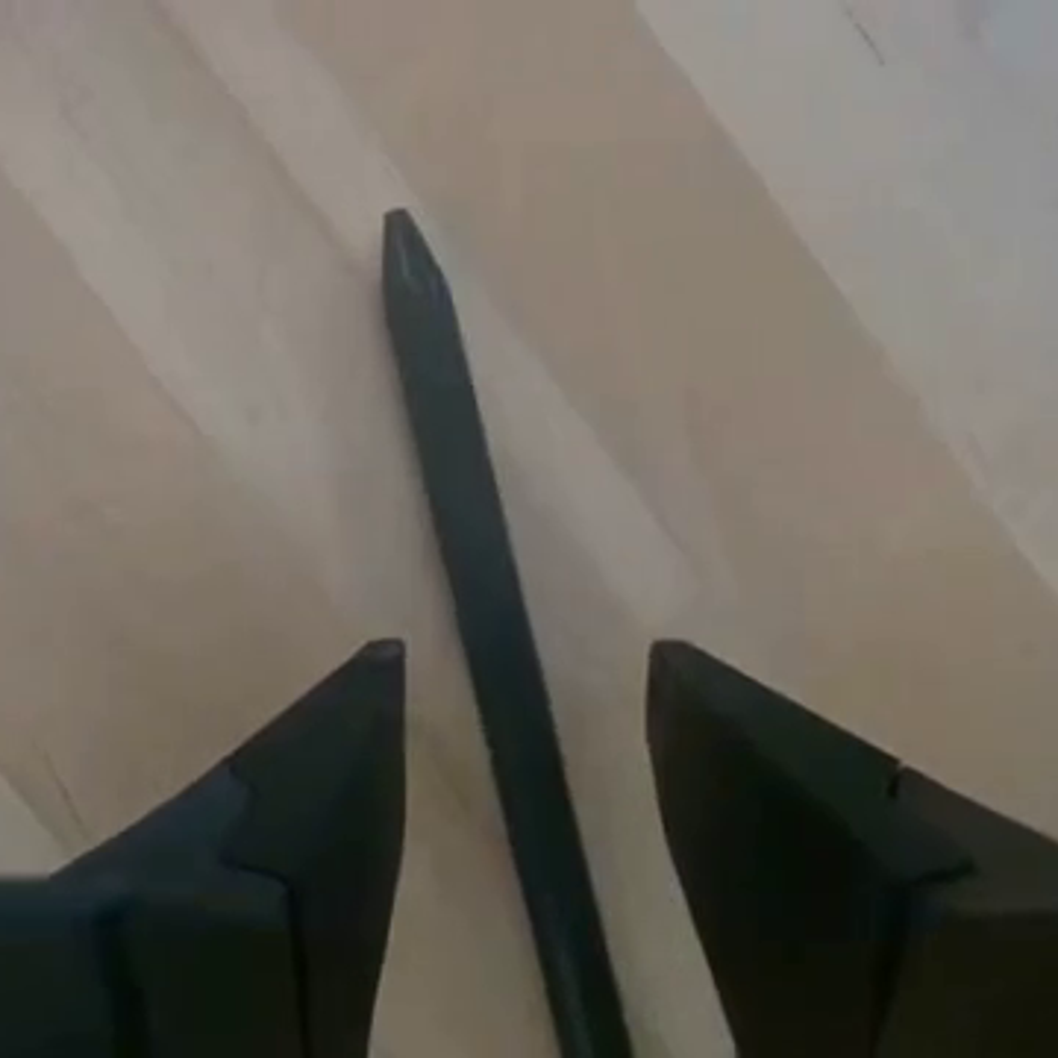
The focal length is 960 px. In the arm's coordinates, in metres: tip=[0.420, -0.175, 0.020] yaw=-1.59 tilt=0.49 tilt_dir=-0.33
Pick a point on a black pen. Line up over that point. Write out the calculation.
Black pen: pixel (474, 530)
Where the gripper would land: (478, 674)
Error right in the image ≈ 0.000 m
Error up in the image ≈ 0.019 m
Image right, in the arm's axes = (cos(yaw), sin(yaw)) = (cos(-1.59), sin(-1.59)) = (-0.019, -1.000)
Image up, in the arm's axes = (-sin(yaw), cos(yaw)) = (1.000, -0.019)
Move = error right × image right + error up × image up = 0.000 × (-0.019, -1.000) + 0.019 × (1.000, -0.019) = (0.019, 0.000) m
New position = tip + move = (0.420, -0.175) + (0.019, 0.000) = (0.439, -0.175) m
Length of the move = √(0.019² + 0.000²) = 0.019 m
Lined up to begin with (within 0.02 m)? 0.019 < 0.02, so yes
